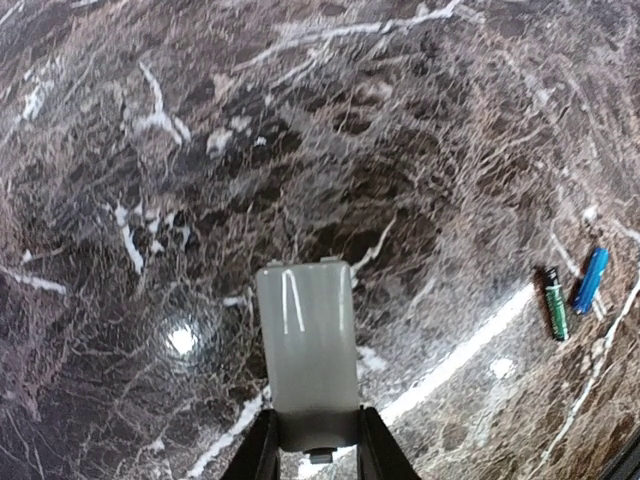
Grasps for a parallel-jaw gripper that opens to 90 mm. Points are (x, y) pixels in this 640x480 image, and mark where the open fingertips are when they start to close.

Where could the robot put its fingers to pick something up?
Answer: [[538, 237], [562, 368]]

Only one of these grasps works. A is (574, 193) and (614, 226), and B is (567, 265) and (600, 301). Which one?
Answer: B

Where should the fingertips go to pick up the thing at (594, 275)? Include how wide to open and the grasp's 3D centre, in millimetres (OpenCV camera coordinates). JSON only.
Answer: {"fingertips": [[572, 265], [600, 293]], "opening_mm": 32, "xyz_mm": [164, 23, 158]}

